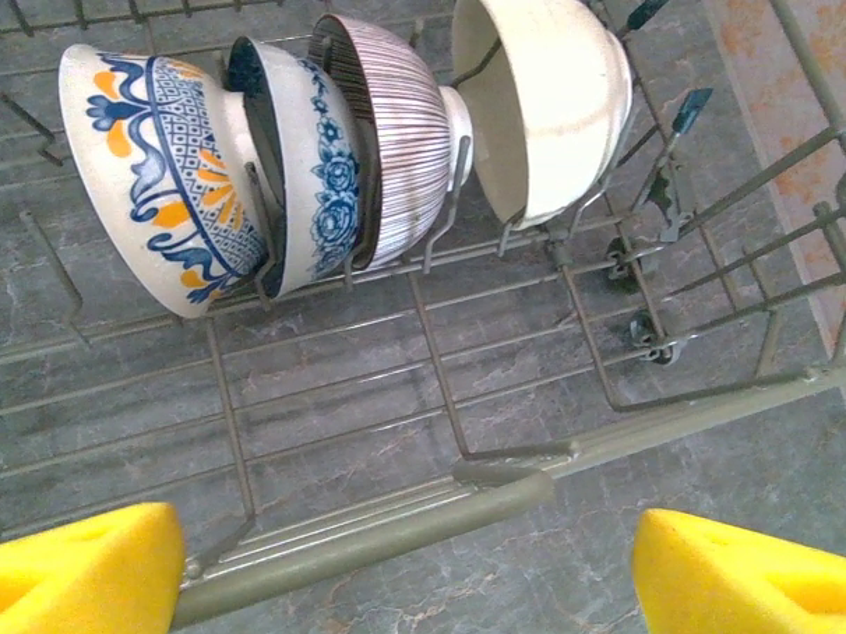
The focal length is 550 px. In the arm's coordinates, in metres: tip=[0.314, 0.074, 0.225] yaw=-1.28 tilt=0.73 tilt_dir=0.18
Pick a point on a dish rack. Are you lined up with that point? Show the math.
Dish rack: at (34, 450)
Going straight down, the gripper lands at: (405, 534)
Error right in the image ≈ -0.174 m
Error up in the image ≈ 0.025 m
Image right, in the arm's axes = (cos(yaw), sin(yaw)) = (cos(-1.28), sin(-1.28)) = (0.287, -0.958)
Image up, in the arm's axes = (-sin(yaw), cos(yaw)) = (0.958, 0.287)
Move = error right · image right + error up · image up = -0.174 · (0.287, -0.958) + 0.025 · (0.958, 0.287) = (-0.026, 0.174) m
New position = tip + move = (0.314, 0.074) + (-0.026, 0.174) = (0.288, 0.248) m
Distance to move = √((-0.026)² + 0.174²) = 0.176 m
Lined up (within 0.02 m)? 0.176 ≥ 0.02, so no
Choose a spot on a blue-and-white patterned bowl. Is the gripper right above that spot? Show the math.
Blue-and-white patterned bowl: at (307, 138)
Going straight down, the gripper lands at: (405, 534)
Error right in the image ≈ -0.029 m
Error up in the image ≈ 0.137 m
Image right, in the arm's axes = (cos(yaw), sin(yaw)) = (cos(-1.28), sin(-1.28)) = (0.287, -0.958)
Image up, in the arm's axes = (-sin(yaw), cos(yaw)) = (0.958, 0.287)
Move = error right · image right + error up · image up = -0.029 · (0.287, -0.958) + 0.137 · (0.958, 0.287) = (0.123, 0.067) m
New position = tip + move = (0.314, 0.074) + (0.123, 0.067) = (0.437, 0.141) m
Distance to move = √(0.123² + 0.067²) = 0.140 m
Lined up (within 0.02 m)? 0.140 ≥ 0.02, so no
